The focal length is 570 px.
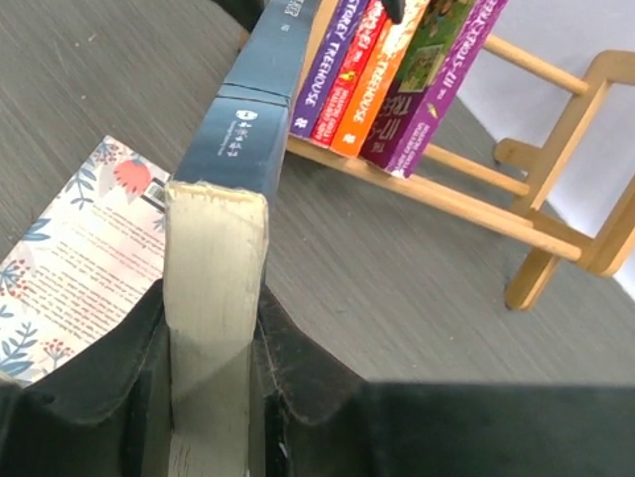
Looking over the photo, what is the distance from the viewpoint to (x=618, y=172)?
0.716 metres

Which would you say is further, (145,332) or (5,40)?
(5,40)

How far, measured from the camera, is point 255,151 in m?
0.106

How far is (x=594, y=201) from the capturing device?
2.462 ft

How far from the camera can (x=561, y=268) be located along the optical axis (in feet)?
2.351

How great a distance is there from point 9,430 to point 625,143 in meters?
0.755

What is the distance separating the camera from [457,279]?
2.035ft

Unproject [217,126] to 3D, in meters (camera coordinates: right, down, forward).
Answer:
(-0.020, -0.022, 0.112)

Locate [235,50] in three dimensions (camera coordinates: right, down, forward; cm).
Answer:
(-8.5, -19.3, 57.7)

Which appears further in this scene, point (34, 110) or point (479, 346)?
point (479, 346)

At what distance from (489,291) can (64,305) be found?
439mm

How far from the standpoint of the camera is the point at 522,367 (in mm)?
620

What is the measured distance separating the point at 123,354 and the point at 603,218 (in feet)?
2.502

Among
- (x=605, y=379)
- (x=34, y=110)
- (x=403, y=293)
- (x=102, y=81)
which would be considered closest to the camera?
(x=34, y=110)

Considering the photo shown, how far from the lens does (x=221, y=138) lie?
10.9cm

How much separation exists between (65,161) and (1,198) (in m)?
0.060

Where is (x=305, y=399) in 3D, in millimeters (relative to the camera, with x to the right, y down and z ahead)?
(-2, 21, 75)

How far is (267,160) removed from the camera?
0.104 metres

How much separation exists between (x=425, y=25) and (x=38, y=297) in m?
0.364

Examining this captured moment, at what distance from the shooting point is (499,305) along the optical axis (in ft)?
2.094

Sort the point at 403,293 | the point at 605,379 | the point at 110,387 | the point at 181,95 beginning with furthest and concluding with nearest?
the point at 605,379 > the point at 403,293 > the point at 181,95 > the point at 110,387

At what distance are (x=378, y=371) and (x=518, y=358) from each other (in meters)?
0.178

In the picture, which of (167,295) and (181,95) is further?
(181,95)
